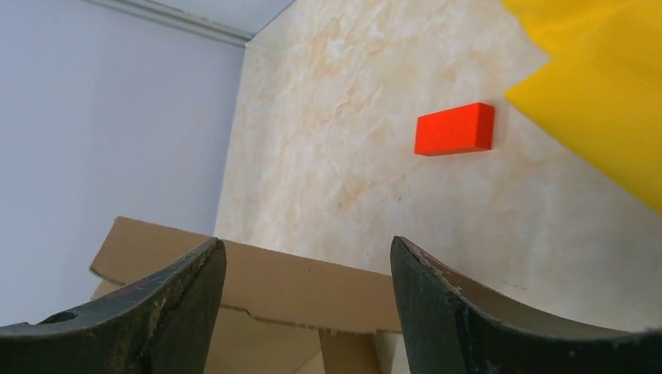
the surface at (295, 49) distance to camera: 0.518m
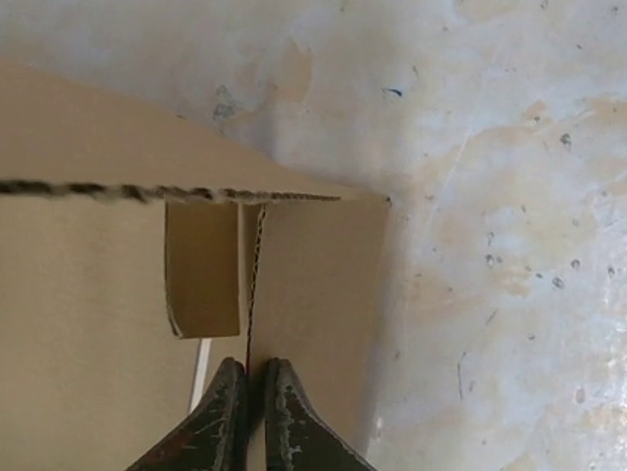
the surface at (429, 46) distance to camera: 0.208m
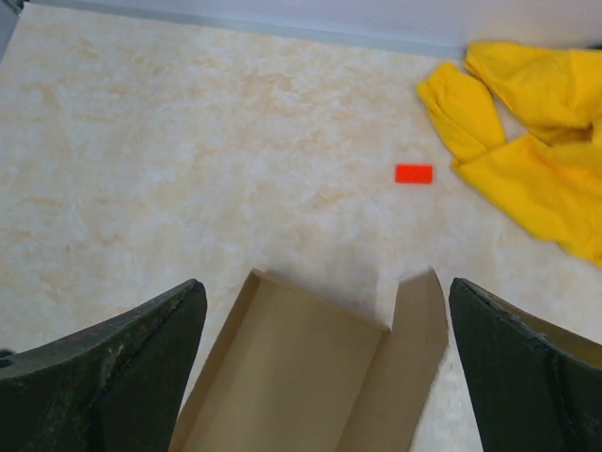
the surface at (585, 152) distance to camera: 0.467m
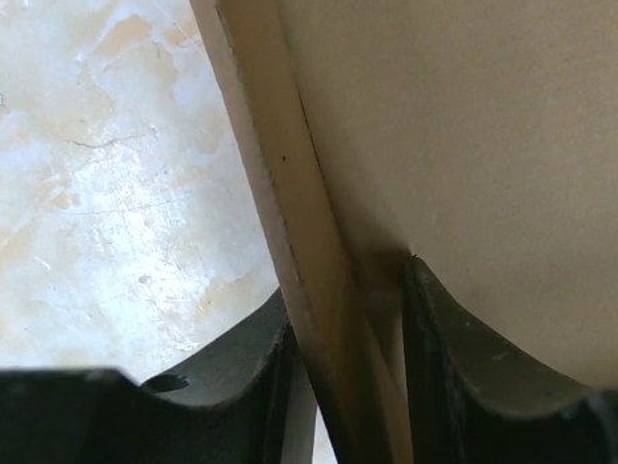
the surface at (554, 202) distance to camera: 0.142m
